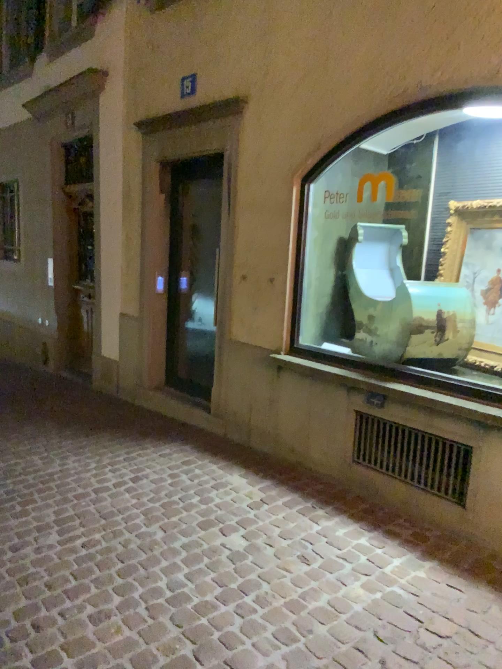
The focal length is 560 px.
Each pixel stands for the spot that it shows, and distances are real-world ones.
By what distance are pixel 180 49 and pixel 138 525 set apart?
3472 millimetres

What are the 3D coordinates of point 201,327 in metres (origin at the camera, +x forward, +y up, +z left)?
(4.94, 0.00, 0.43)

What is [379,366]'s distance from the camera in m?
3.17

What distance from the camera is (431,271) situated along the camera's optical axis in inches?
119

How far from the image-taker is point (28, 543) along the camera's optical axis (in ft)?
8.38

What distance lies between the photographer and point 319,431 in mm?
3373

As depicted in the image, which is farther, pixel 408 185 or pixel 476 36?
pixel 408 185

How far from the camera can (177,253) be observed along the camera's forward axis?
495 centimetres

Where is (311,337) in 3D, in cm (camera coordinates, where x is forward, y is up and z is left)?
(379, -7, -42)

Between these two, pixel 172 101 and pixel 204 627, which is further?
pixel 172 101

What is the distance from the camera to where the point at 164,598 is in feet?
7.09

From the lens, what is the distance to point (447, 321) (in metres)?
3.05

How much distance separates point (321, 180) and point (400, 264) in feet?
2.88

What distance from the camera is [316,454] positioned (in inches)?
133

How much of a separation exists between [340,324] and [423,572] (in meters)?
1.89

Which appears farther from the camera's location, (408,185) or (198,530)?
(408,185)

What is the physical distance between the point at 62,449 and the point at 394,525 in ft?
7.35

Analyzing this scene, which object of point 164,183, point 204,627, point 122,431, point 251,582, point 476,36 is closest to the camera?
point 204,627

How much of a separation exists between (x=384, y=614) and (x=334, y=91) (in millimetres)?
2632

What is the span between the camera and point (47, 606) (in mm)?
2117

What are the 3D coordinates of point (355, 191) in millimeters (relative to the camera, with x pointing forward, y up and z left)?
(3199, 783, -606)

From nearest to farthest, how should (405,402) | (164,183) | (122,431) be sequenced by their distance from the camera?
(405,402)
(122,431)
(164,183)

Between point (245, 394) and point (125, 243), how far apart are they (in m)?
1.93
